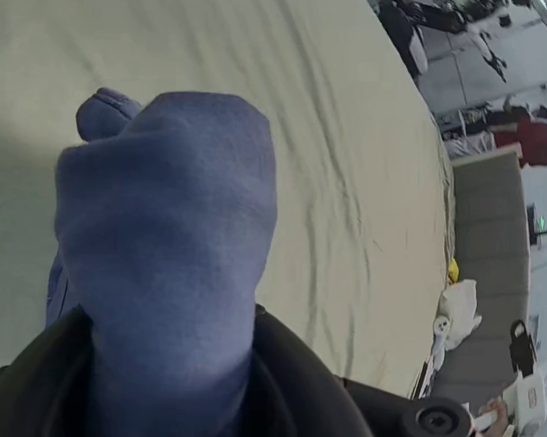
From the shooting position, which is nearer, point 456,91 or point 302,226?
point 302,226

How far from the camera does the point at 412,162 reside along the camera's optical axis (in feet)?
2.807

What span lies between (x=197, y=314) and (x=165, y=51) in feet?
0.865

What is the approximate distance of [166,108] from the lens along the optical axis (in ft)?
0.257

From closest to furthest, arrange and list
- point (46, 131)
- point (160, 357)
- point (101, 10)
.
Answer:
1. point (160, 357)
2. point (46, 131)
3. point (101, 10)

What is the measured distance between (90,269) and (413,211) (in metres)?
0.846

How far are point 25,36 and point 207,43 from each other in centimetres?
18.5

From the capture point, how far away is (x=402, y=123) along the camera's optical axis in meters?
0.834

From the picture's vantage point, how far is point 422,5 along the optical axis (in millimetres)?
2285

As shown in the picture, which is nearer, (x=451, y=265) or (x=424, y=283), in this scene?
(x=424, y=283)

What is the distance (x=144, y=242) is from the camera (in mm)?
67

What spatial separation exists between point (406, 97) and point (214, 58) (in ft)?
2.725

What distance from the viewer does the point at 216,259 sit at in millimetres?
73

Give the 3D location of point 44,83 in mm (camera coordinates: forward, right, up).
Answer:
(168, -153, 90)

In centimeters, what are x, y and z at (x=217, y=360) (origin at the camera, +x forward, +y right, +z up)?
(7.1, -1.1, -3.3)

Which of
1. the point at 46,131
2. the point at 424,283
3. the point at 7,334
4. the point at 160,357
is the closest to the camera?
the point at 160,357

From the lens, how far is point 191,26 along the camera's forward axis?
280 millimetres

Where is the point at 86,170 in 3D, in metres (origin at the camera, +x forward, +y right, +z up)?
(0.071, -0.046, 0.011)

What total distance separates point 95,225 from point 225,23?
13.28 inches

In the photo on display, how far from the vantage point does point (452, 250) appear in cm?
124.2

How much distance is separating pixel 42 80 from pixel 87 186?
0.554ft

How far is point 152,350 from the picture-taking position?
0.211 ft

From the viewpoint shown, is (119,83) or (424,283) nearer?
(119,83)
